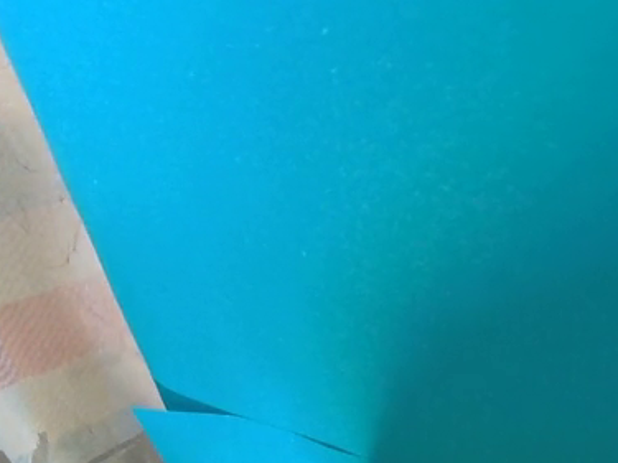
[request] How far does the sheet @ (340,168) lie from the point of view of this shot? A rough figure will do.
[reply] About 0.07 meters.
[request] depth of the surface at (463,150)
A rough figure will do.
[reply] About 0.06 meters.
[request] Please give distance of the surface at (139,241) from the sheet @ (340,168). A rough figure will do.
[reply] About 0.05 meters.
